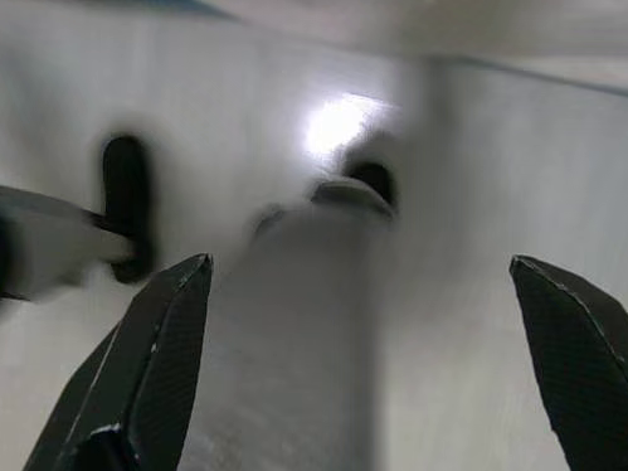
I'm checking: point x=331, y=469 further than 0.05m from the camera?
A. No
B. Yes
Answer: B
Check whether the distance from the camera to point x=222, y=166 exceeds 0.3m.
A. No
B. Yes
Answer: B
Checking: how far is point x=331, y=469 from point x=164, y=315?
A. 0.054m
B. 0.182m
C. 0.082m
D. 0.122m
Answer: A
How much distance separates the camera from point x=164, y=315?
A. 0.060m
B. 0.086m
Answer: B
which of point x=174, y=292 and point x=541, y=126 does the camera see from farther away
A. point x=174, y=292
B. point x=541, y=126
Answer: B
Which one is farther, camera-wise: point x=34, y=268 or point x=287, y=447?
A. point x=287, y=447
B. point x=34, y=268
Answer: B
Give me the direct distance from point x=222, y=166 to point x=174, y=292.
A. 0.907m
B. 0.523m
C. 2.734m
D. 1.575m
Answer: B
